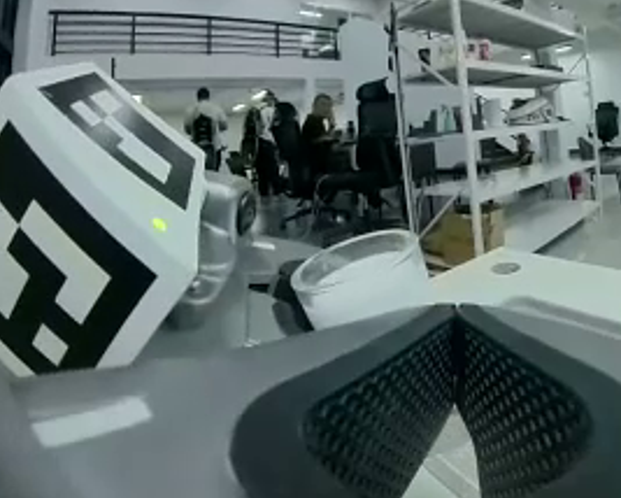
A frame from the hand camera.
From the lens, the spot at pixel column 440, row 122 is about 1.46 m away.
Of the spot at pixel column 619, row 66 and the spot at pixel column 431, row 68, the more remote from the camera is the spot at pixel column 619, row 66.
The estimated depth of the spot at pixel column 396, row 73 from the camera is 1.51 m.
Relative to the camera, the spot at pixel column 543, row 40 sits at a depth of 1.64 m.
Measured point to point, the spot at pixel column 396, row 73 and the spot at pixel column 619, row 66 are 3.52 m apart.
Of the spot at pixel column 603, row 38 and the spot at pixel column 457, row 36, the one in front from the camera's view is the spot at pixel column 457, row 36.
